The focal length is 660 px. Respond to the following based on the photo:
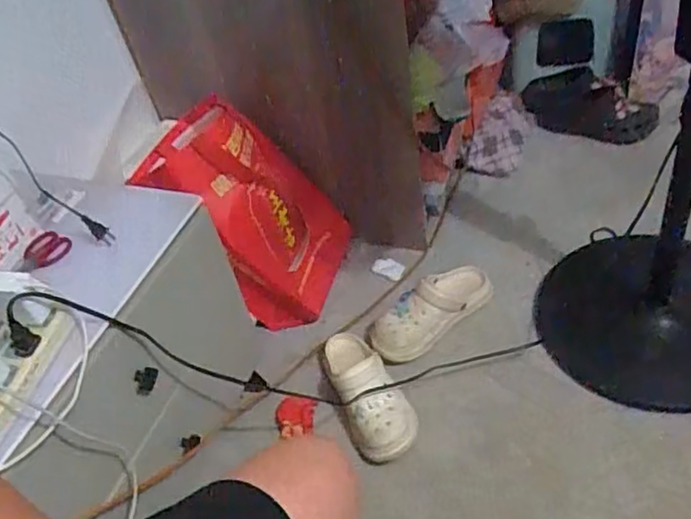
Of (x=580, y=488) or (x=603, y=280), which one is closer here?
(x=580, y=488)

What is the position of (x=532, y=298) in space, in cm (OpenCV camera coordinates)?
(34.7, 7.2, 122.8)

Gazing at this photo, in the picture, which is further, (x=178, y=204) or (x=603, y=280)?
(x=603, y=280)

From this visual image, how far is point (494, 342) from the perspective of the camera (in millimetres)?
1166

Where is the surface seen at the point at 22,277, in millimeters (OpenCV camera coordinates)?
(-344, 19, 695)

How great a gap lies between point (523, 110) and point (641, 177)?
1.137ft

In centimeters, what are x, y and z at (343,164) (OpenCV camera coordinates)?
(-0.3, -18.0, 125.1)

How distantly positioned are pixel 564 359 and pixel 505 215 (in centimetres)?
42.1

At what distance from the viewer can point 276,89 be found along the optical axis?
104.4cm

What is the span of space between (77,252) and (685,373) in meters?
0.947

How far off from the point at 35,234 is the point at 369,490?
2.046 ft

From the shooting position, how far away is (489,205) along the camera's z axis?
1453 millimetres

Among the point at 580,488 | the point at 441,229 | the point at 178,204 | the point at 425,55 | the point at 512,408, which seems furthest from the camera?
the point at 441,229

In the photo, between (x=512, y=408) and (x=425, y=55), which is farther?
(x=425, y=55)

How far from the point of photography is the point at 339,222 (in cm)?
135.0

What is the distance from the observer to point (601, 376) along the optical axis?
1104mm

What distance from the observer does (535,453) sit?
1.050 m

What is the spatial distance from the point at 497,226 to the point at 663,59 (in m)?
0.524

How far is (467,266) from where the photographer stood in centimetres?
129.3

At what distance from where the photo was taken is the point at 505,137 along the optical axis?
1510 mm

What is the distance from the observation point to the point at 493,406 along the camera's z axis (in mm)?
1108

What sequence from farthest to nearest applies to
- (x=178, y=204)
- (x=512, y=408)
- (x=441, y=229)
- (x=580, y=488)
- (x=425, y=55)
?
(x=441, y=229), (x=425, y=55), (x=512, y=408), (x=580, y=488), (x=178, y=204)

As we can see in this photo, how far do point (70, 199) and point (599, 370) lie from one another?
87.2 cm
